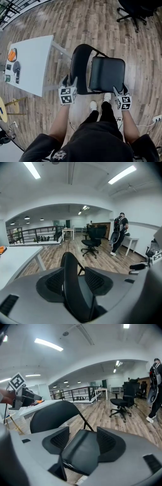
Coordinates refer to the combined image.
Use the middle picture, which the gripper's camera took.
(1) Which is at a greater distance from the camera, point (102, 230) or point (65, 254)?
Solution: point (102, 230)
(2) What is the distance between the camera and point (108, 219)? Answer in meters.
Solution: 3.4
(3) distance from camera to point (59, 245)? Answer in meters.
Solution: 2.3
